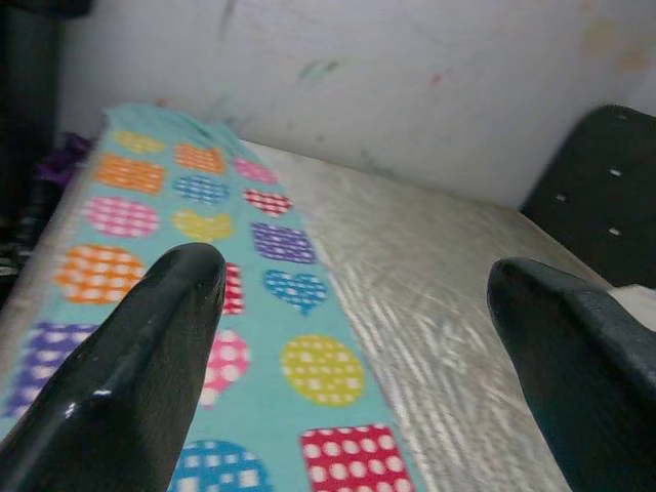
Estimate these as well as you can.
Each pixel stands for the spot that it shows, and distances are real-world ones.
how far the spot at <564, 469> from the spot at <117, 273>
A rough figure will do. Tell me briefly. 26 inches
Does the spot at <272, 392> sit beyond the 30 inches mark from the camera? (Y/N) N.
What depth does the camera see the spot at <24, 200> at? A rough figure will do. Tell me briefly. About 38 inches from the camera.
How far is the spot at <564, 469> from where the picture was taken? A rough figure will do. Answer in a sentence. I'd say 3 inches.
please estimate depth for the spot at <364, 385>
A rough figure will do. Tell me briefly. Approximately 24 inches.
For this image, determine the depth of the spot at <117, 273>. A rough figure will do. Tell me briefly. 24 inches, roughly.
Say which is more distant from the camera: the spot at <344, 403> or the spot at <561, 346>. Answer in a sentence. That's the spot at <344, 403>.
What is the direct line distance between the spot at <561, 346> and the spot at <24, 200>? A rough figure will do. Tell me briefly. 46 inches
